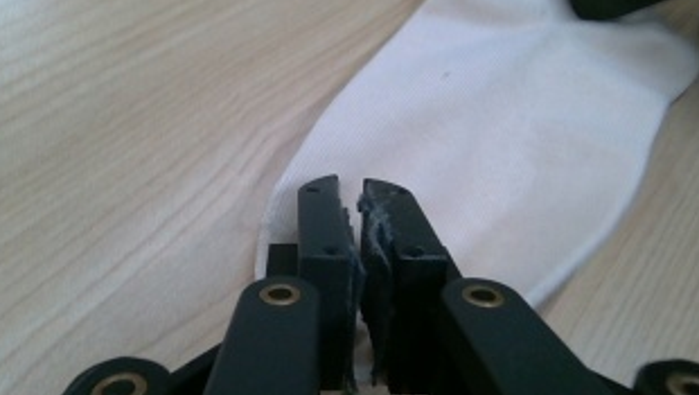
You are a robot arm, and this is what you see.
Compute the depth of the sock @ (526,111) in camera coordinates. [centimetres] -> 15.3 cm
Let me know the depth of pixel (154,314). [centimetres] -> 9.4 cm
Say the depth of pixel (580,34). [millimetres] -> 178 mm
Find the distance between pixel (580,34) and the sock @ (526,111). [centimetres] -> 4.7 cm
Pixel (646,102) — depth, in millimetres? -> 174 mm
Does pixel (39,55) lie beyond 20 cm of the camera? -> no
